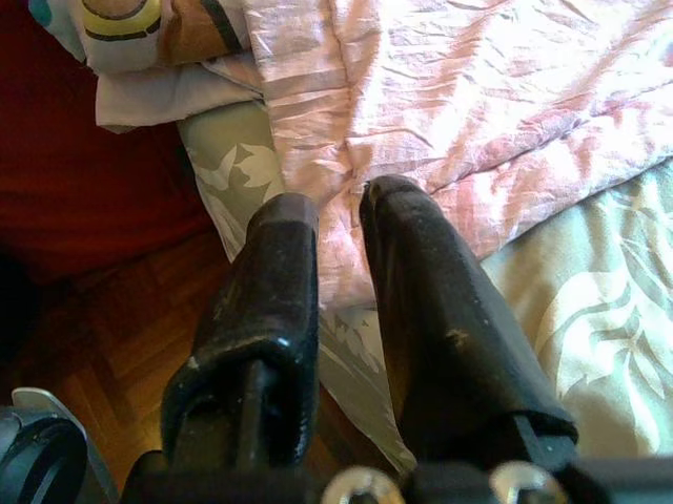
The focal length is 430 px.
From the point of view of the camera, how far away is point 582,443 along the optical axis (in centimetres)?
20.1

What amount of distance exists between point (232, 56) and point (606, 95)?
0.798 feet

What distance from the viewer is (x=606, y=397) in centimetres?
20.0

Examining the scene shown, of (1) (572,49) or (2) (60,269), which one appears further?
(2) (60,269)

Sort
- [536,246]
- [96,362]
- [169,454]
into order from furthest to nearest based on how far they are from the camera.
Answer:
[96,362], [536,246], [169,454]

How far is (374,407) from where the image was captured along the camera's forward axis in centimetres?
31.1

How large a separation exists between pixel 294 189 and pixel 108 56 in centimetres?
16.2

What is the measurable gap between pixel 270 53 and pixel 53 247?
62.8cm

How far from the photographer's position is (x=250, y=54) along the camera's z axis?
28.3cm

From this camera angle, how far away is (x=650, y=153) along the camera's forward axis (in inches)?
9.51

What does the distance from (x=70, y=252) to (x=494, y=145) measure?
72.8 cm

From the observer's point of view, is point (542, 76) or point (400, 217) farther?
point (542, 76)

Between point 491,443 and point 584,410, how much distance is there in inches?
6.68

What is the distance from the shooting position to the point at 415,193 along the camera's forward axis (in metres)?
0.083

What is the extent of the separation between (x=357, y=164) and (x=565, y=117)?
130mm

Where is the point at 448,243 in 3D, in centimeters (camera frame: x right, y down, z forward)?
(1.9, -0.1, 6.9)

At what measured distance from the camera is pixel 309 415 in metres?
0.077

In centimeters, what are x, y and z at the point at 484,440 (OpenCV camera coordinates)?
(2.6, 3.3, 7.1)

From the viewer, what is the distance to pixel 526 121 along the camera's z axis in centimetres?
25.1

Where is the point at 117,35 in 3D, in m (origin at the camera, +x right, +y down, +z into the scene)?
(-0.142, -0.140, 0.272)

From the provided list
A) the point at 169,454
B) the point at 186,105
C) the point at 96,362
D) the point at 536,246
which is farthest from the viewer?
the point at 96,362

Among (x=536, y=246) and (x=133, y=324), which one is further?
(x=133, y=324)

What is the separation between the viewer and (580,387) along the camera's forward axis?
0.204 metres
